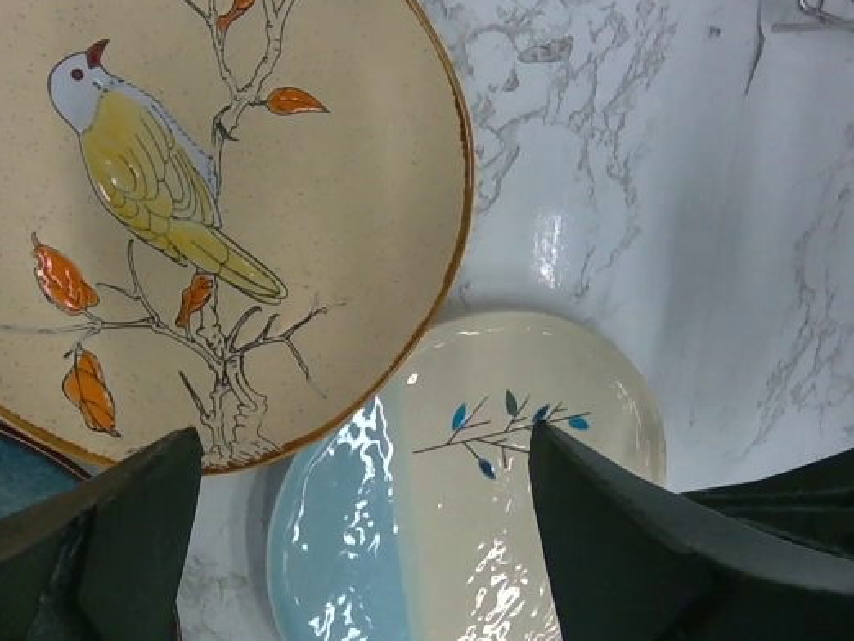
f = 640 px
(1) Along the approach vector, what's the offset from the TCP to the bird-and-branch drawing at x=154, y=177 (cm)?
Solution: Approx. 10.7 centimetres.
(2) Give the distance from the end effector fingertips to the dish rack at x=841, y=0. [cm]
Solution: Roughly 34.5 centimetres.
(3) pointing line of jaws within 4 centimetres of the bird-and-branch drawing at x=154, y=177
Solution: Nope.
